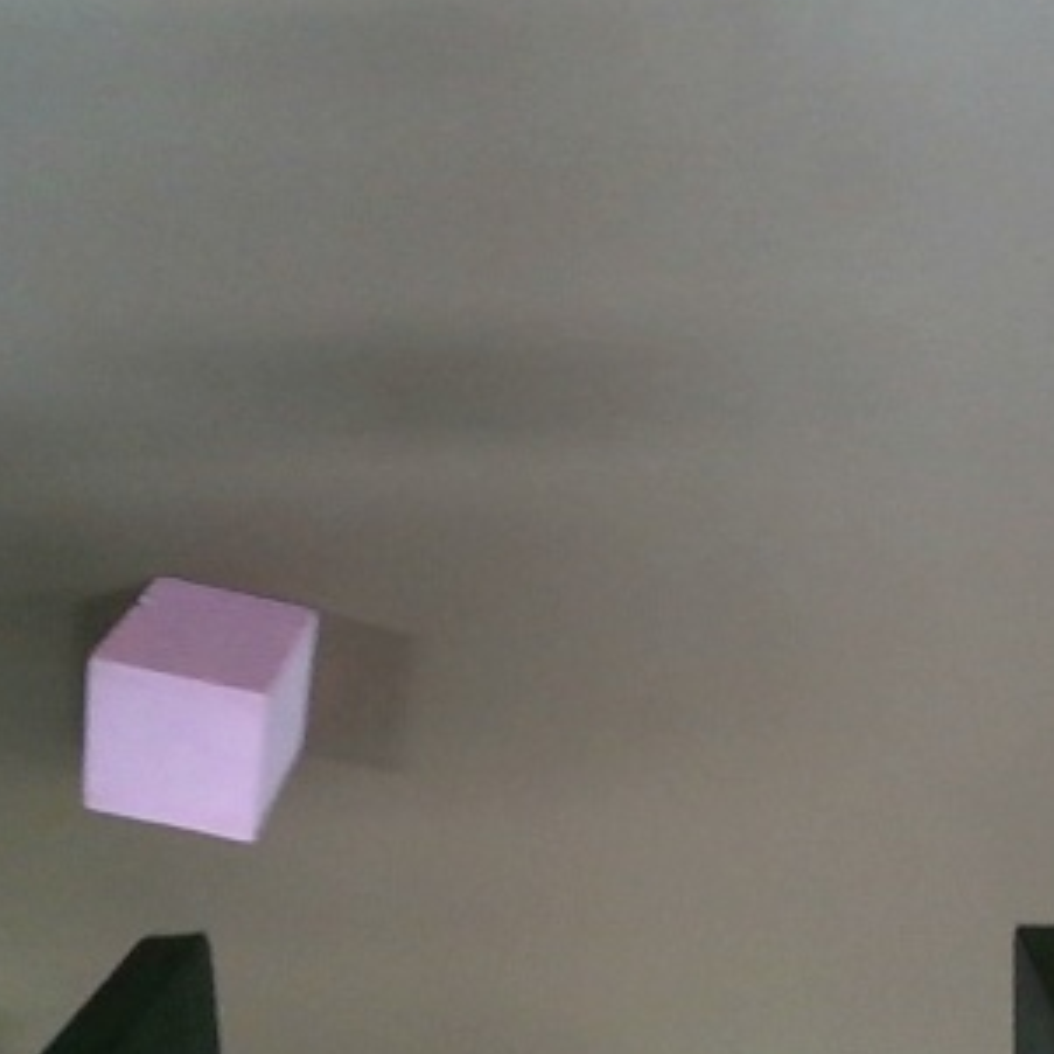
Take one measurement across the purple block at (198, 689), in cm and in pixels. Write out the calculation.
Physical span ≈ 8.0 cm
Edges: (171, 819), (219, 590)
Span in the image = sqrt((219 - 171)^2 + (819 - 590)^2) = 234 px
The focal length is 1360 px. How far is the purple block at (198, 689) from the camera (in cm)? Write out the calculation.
Depth = focal length * physical span / span in the image = 1360 * 8.0 / 234 = 46.5 cm
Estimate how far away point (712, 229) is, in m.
0.44
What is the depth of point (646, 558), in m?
0.49
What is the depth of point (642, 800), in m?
0.53
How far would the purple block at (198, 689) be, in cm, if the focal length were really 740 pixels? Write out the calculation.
Depth = focal length * physical span / span in the image = 740 * 8.0 / 234 = 25.3 cm
